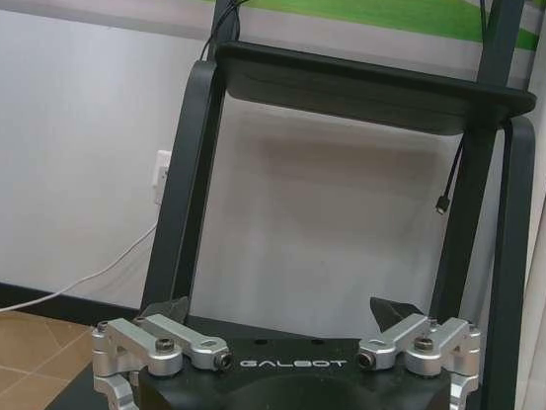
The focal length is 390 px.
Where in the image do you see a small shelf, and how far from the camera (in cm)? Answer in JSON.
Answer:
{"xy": [364, 80], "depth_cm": 56.0}

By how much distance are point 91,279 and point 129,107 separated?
0.407 metres

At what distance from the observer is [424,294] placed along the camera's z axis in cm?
86.2

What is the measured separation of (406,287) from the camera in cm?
86.6

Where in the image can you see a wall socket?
(162,177)

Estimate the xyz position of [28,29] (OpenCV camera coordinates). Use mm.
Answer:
(-554, -398, 856)

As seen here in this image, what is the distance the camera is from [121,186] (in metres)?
0.867

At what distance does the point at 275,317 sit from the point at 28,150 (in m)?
0.688

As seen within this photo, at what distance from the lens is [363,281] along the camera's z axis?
0.868 metres

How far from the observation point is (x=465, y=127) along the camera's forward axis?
0.721 meters

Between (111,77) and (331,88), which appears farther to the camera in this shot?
(111,77)

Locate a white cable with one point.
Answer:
(59, 292)

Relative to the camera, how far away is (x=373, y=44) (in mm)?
843

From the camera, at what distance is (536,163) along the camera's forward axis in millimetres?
715

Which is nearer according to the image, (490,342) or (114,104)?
(490,342)

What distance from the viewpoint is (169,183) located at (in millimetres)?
572

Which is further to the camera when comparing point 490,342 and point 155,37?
point 155,37

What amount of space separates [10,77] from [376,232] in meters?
0.901

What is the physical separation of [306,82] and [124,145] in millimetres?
465

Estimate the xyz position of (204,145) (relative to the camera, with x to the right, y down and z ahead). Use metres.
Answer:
(-0.126, -0.109, 0.707)
